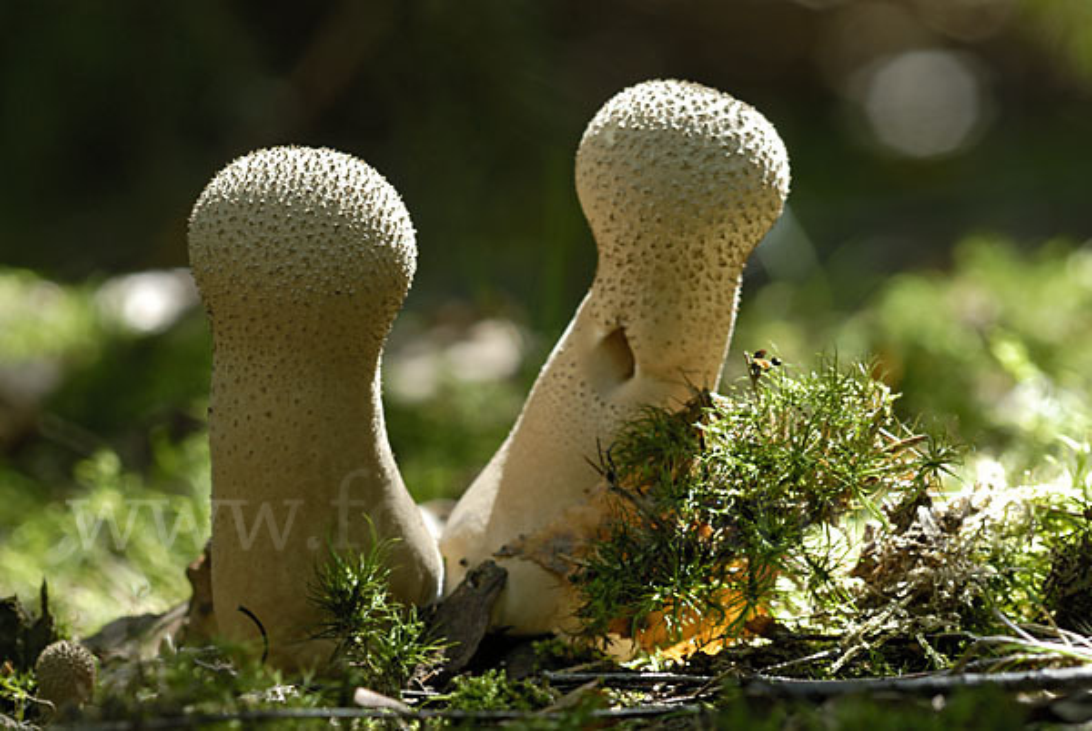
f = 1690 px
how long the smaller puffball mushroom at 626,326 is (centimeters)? 11 cm.
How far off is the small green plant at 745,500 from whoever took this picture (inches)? 12 in.
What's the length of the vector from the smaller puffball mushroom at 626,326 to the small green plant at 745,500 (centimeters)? 5 cm.
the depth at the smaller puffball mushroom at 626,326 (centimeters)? 32 cm.
